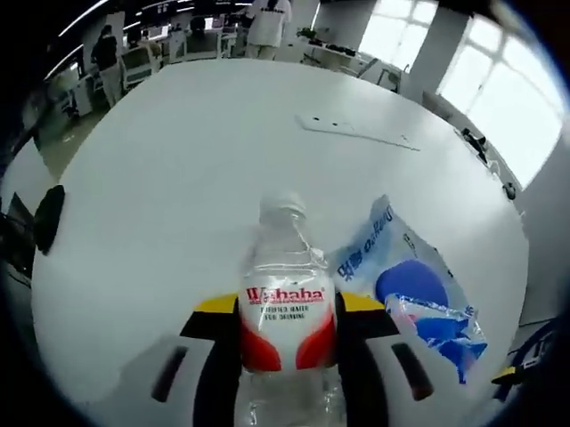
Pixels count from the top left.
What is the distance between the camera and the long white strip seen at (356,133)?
It's 30.0 centimeters away.
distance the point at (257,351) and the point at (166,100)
I'd say 43.3 centimeters.
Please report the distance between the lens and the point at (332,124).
The camera is 30.0 centimeters from the point at (332,124).
